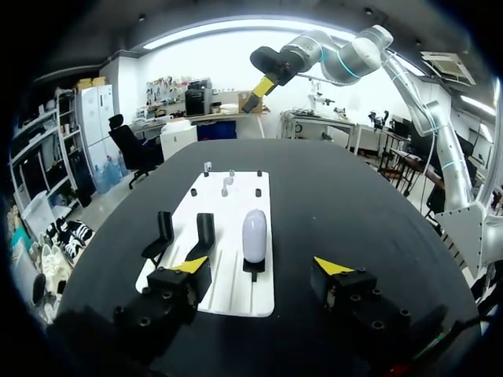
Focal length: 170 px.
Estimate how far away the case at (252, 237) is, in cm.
15.6
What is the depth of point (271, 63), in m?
0.272
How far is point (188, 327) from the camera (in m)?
0.112
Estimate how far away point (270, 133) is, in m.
2.895
